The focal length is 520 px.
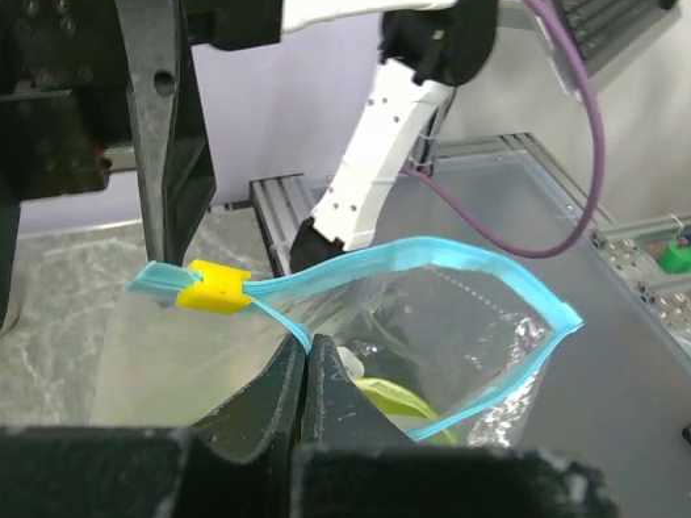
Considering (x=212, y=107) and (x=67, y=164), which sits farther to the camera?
(x=212, y=107)

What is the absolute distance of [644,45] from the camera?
2.519ft

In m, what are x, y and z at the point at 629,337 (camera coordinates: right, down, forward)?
(0.400, 0.110, 0.723)

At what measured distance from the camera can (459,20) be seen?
1.424 ft

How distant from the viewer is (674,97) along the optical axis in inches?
49.36

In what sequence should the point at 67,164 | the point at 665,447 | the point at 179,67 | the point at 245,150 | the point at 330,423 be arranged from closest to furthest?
the point at 330,423
the point at 179,67
the point at 67,164
the point at 665,447
the point at 245,150

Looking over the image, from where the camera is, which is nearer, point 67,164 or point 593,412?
point 67,164

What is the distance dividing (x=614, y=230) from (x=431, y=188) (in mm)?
308

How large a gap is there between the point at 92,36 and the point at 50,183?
6.9 cm

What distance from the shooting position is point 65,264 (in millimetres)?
709

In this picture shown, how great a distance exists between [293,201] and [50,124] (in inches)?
25.42

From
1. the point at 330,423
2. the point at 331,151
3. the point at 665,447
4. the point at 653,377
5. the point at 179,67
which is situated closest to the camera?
the point at 330,423

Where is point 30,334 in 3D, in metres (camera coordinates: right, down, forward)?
(-0.393, 0.094, 0.624)

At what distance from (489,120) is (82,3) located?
93.7cm

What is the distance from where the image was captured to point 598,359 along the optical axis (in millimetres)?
689

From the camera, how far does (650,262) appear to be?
0.83m

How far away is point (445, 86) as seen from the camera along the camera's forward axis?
488 millimetres

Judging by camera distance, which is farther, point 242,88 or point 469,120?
point 469,120

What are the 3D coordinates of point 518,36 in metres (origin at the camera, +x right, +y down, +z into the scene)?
(0.300, -0.386, 0.914)

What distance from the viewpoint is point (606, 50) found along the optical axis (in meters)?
0.69

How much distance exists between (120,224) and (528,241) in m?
0.65

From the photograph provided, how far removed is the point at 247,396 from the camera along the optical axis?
0.09m

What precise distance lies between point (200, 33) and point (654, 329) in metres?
0.73
